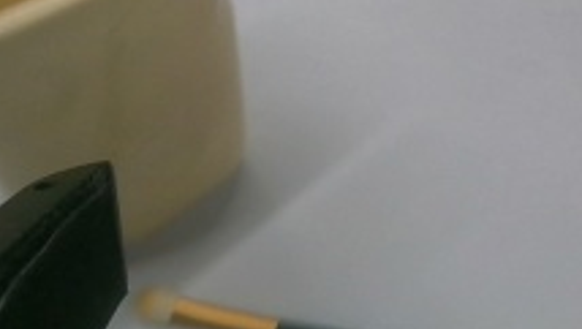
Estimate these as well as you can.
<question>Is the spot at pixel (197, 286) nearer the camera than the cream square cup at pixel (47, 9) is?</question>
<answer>no</answer>
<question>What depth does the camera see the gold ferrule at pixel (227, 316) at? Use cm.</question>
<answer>It's 20.3 cm away.</answer>
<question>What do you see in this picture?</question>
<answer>I see a blurry view of a cream container and a small brush with a gold-coloured band on a pale grey surface, with a dark gripper finger at the lower left.</answer>
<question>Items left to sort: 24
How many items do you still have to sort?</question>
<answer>24 items</answer>
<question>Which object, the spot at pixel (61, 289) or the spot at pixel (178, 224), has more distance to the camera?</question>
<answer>The spot at pixel (178, 224) is the more distant one.</answer>
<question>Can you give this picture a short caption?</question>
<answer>Small brush beside a cream container</answer>
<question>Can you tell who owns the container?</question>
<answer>No, the photo can't show that.</answer>
